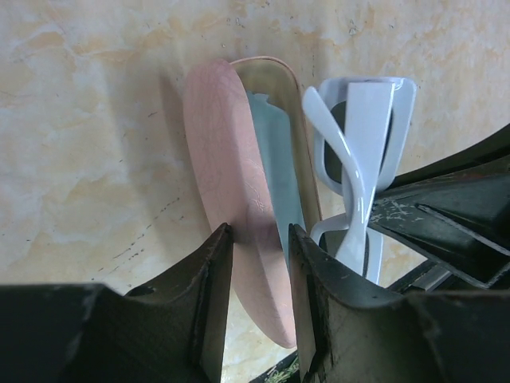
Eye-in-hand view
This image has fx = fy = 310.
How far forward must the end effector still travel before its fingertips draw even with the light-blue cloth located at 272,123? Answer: 6.8 cm
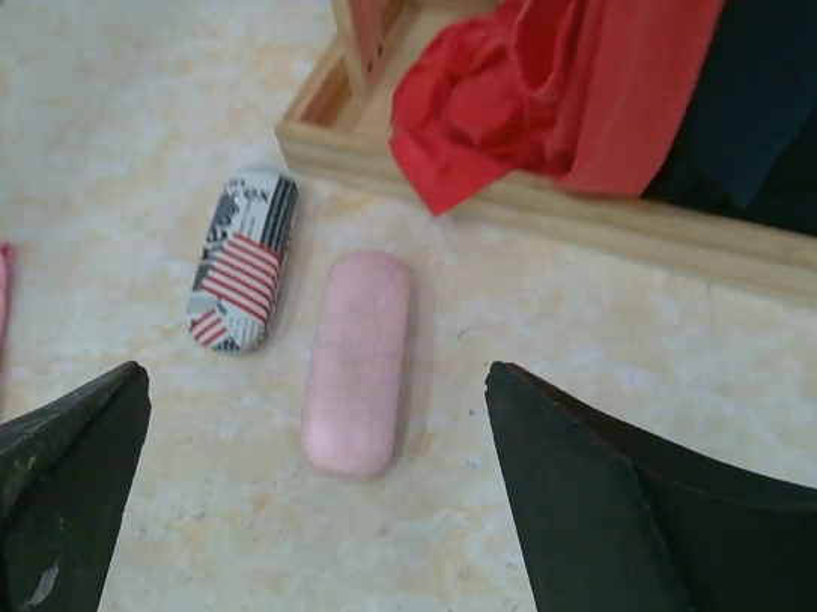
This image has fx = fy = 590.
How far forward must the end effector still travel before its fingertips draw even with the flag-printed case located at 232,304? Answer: 18.4 cm
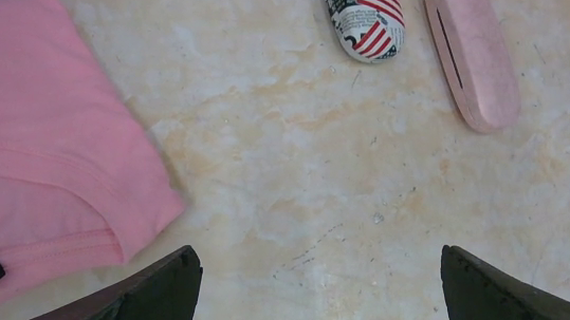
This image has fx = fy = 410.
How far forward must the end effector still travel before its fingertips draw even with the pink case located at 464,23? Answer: 27.0 cm
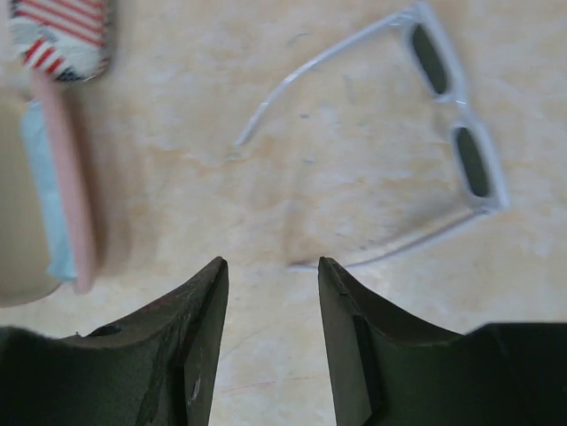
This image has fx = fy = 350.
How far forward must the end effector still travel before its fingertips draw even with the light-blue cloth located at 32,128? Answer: 14.3 cm
